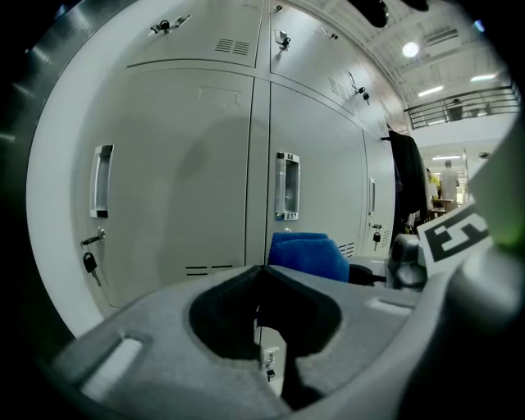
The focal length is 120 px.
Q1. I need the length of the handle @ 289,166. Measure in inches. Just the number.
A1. 4.1

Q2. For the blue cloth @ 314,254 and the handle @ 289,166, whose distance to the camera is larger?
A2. handle

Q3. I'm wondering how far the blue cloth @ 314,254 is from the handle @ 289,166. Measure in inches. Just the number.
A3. 5.4

